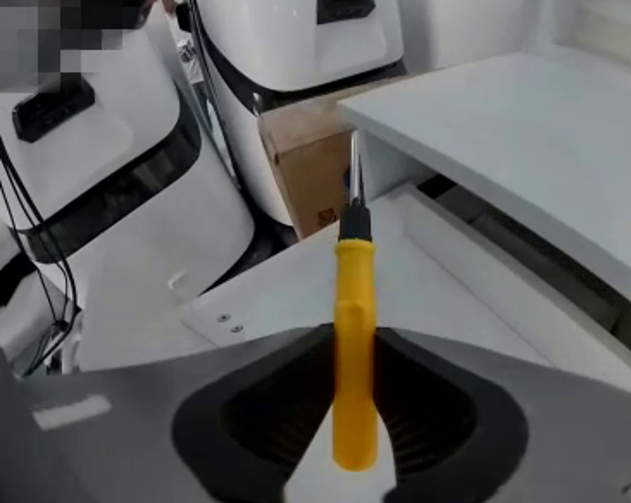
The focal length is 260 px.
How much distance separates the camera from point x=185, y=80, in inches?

22.7 in

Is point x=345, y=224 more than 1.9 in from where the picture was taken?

yes

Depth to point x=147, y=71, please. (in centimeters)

42.3 cm

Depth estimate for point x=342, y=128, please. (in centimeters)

35.1 cm

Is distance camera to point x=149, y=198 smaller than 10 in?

no

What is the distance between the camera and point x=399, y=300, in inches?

11.4 in

